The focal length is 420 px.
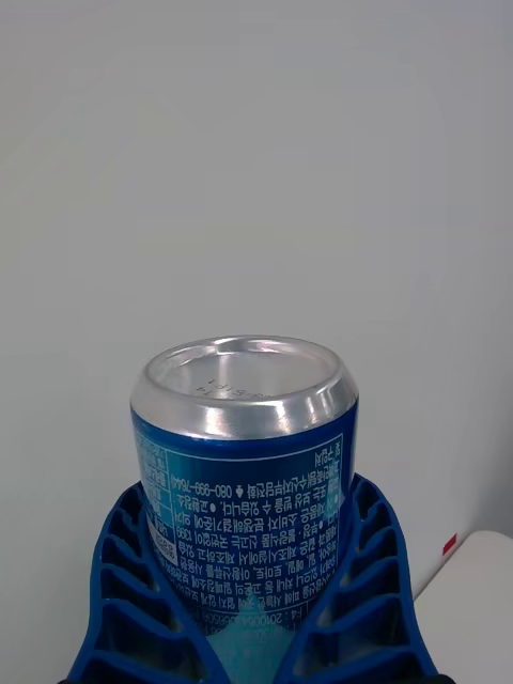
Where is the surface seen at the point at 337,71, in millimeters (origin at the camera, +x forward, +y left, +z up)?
(320, -63, 210)

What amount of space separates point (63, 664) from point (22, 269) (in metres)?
0.26

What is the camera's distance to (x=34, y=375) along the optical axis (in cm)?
24.0

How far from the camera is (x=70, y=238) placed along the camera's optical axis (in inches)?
9.41

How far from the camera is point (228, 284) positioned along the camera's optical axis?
0.31m

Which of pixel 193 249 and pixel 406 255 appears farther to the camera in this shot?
pixel 406 255

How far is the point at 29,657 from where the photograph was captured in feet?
0.86

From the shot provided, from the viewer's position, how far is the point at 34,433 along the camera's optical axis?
0.24 meters

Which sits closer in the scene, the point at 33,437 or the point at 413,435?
the point at 33,437

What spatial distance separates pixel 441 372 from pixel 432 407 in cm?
4.5

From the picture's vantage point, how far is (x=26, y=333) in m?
0.23

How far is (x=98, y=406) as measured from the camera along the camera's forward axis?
26.5 centimetres

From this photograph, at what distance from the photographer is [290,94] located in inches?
11.89

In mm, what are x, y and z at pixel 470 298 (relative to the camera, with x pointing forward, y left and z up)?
(508, -263, 56)

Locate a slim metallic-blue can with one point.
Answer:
(243, 471)

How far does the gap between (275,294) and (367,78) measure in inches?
7.60

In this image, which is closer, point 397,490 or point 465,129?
point 465,129

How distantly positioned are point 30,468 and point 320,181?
291 mm
